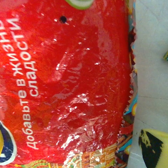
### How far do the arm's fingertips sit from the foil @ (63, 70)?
2.0 in

